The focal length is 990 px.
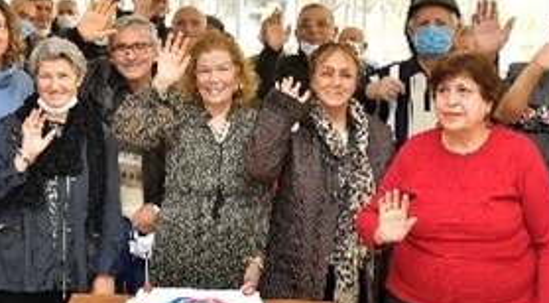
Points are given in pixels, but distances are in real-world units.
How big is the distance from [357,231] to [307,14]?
2.22m

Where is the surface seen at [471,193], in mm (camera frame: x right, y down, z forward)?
(536, 117, 2778)

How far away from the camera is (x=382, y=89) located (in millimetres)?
3854

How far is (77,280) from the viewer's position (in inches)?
126

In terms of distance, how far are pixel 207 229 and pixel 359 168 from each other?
549 millimetres

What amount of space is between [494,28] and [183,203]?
1.25 metres

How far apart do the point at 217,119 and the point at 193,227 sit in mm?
356

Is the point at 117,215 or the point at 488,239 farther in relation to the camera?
the point at 117,215

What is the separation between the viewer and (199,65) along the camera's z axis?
312cm

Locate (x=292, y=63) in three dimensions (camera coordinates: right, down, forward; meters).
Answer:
(0.08, -0.43, 4.95)

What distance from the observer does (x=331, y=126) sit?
3224 mm

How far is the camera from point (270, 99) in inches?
123

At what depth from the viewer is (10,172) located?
3.07m

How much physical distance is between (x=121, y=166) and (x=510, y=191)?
136 cm

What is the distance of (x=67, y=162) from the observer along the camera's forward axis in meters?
3.15

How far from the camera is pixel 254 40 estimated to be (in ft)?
30.8

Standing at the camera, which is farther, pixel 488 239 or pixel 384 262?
pixel 384 262

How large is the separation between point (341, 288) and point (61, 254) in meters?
0.94

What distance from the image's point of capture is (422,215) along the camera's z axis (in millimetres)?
2818

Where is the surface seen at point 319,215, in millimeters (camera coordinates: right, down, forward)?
(144, 207, 3220)
